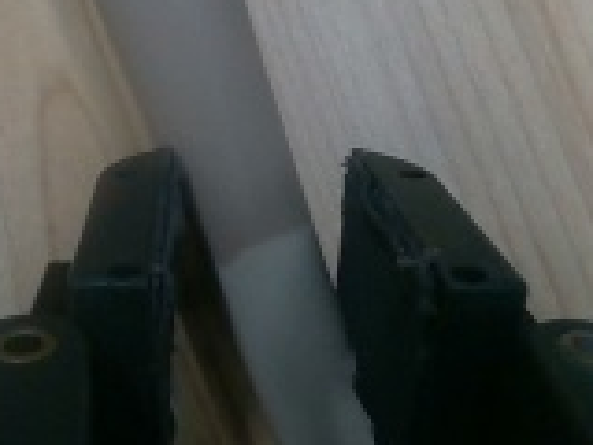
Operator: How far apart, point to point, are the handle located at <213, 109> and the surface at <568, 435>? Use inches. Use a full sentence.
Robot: The vector from the handle located at <213, 109> to the surface at <568, 435> has a length of 1.9 in.
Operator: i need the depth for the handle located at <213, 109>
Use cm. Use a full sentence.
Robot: The camera is separated from the handle located at <213, 109> by 9.0 cm.
